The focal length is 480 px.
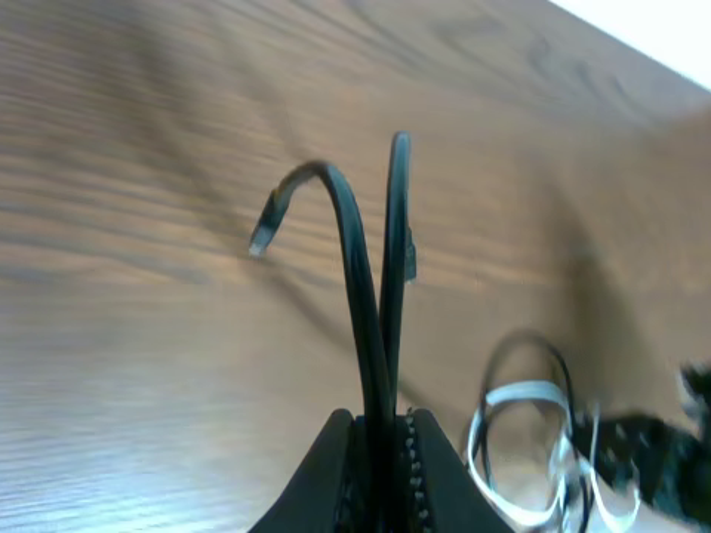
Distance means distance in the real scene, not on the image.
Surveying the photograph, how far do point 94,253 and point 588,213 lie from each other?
51.5 cm

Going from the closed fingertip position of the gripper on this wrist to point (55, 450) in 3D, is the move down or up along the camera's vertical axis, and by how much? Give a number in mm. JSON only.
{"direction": "down", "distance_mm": 65}

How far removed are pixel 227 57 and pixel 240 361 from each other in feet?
0.699

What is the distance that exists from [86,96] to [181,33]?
0.079m

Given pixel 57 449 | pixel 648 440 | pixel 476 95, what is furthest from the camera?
pixel 476 95

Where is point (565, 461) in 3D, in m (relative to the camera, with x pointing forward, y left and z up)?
(0.480, -0.216, -0.200)

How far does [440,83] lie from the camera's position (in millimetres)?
455

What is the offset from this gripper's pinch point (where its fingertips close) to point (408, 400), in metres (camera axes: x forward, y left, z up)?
(0.292, -0.039, -0.075)

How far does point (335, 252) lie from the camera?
371mm

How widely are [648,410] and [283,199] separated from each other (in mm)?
527

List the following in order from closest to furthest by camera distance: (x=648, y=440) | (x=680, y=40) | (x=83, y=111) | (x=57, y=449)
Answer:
(x=57, y=449) → (x=83, y=111) → (x=648, y=440) → (x=680, y=40)

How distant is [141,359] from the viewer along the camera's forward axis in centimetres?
29.2

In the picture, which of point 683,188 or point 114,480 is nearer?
point 114,480

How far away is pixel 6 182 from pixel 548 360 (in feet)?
1.535

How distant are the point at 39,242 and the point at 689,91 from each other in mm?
928

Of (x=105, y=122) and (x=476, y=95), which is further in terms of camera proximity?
(x=476, y=95)

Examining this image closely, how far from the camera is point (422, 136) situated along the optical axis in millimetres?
434

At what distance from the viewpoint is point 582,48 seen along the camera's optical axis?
0.603 meters

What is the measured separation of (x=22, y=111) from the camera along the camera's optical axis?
277 mm

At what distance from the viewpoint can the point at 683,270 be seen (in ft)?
2.209

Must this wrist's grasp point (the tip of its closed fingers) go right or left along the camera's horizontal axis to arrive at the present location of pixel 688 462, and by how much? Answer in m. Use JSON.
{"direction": "right", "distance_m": 0.249}

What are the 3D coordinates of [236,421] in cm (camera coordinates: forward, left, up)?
(31.6, 7.7, -10.0)

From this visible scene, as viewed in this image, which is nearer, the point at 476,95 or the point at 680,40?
the point at 476,95

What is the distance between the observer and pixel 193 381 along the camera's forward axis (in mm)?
305

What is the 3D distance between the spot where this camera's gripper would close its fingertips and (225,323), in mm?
242

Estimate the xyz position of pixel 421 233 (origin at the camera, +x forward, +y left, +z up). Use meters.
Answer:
(0.418, -0.058, 0.029)

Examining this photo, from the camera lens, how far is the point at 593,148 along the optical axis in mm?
586
